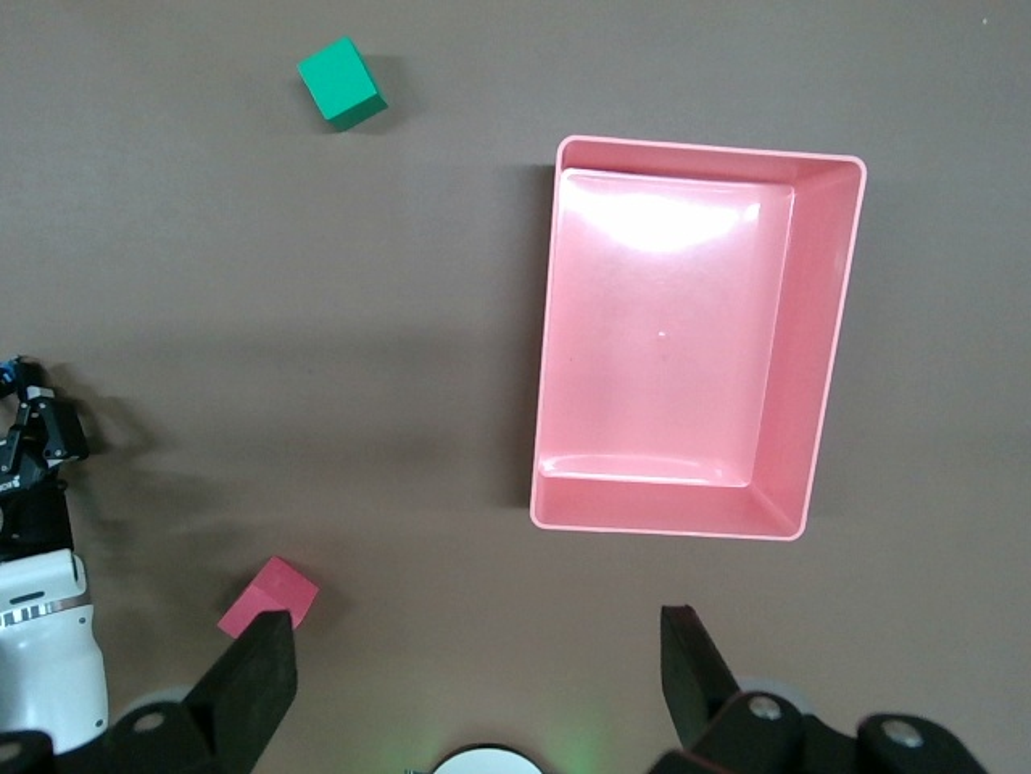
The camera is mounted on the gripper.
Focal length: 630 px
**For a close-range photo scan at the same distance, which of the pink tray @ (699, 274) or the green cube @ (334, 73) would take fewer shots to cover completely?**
the green cube

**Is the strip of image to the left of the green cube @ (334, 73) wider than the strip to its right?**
no

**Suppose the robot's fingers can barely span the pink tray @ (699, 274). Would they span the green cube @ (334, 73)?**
yes

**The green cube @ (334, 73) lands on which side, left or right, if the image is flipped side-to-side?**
right

